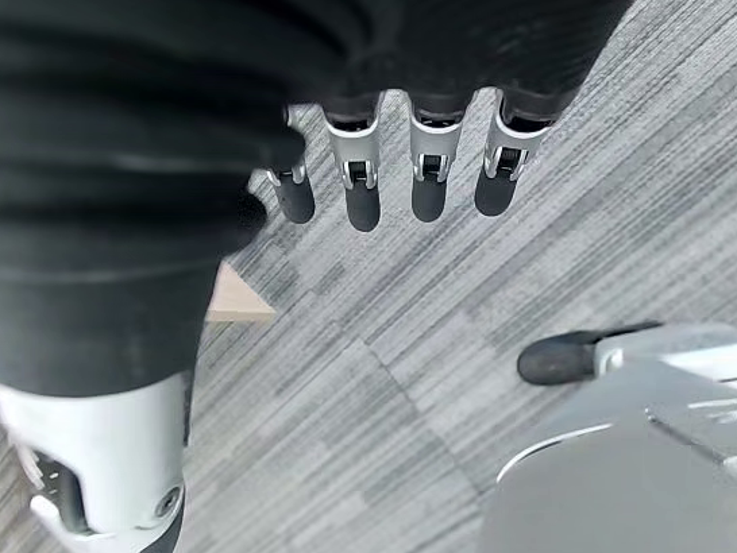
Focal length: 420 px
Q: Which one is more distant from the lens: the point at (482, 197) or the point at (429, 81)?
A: the point at (482, 197)
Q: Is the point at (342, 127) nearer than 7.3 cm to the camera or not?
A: no
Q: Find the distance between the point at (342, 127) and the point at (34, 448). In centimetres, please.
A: 11.3 cm
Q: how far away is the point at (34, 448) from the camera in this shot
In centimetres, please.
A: 6.2 cm
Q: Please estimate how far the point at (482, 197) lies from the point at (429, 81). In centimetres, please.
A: 10.6 cm
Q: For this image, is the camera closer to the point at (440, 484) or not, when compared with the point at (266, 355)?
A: yes
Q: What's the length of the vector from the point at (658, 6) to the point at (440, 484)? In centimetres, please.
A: 69.5 cm
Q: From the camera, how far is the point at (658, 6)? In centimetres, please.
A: 56.8 cm
